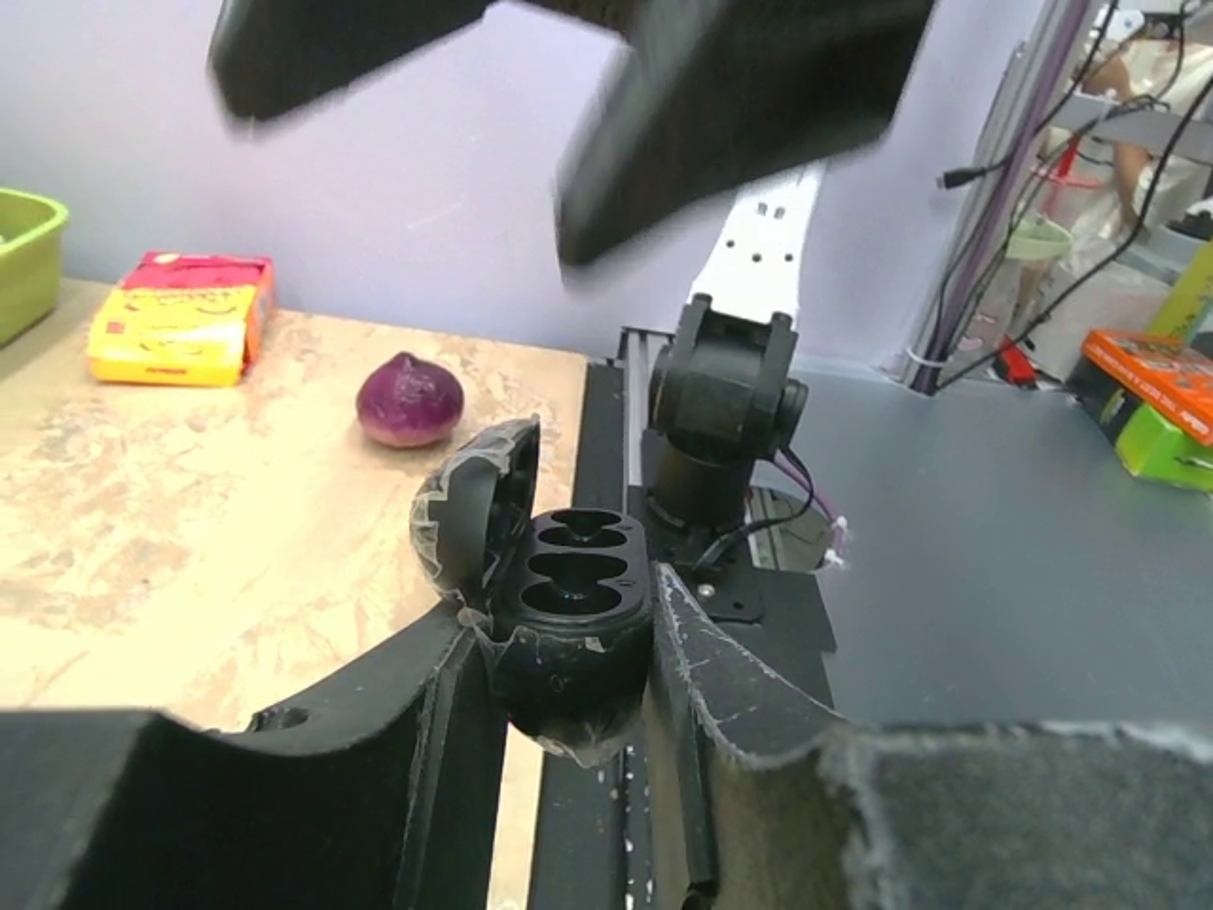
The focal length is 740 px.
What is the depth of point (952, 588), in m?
0.491
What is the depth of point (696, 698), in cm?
8.1
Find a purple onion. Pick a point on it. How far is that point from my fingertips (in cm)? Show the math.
Where the fingertips would meet: pixel (577, 583), depth ≈ 14.8 cm
Purple onion: pixel (410, 402), depth ≈ 50.8 cm
Ahead = object depth − fingertip depth = 50.8 − 14.8 = 36.0 cm
Right of the fingertips ≈ -13.5 cm
Down from the fingertips ≈ -6.4 cm
Distance = √(ahead² + right² + down²) = √(36.0² + (-13.5)² + (-6.4)²) = 39.0 cm
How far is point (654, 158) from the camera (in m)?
0.101
